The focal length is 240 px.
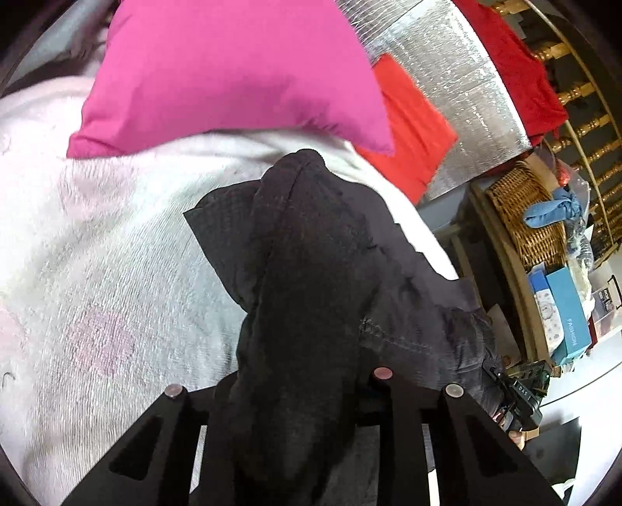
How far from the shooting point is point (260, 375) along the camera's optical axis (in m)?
0.079

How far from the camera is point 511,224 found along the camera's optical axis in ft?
1.930

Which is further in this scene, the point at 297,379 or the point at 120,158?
the point at 120,158

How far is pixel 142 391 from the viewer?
3.59 inches

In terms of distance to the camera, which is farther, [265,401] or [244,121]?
[244,121]

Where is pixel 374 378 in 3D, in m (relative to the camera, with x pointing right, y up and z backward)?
(0.024, -0.041, -0.080)

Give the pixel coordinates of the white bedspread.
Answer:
[97, 273]

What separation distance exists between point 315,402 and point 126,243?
138mm

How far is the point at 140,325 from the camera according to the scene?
106 millimetres

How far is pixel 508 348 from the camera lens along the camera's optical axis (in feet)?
2.242

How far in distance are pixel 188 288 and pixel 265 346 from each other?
7.9 centimetres

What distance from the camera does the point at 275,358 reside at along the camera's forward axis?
0.085 m

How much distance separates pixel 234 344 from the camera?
0.144 meters

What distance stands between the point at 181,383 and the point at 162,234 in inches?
3.76

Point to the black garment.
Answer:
(311, 253)

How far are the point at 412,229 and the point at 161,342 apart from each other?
533mm

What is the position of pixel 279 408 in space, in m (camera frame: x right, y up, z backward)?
(-0.010, -0.048, -0.070)

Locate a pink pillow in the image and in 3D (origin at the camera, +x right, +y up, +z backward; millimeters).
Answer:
[233, 70], at (-59, 151, -131)

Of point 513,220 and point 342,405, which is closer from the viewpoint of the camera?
point 342,405

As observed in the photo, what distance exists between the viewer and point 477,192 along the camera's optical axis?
79.4 centimetres
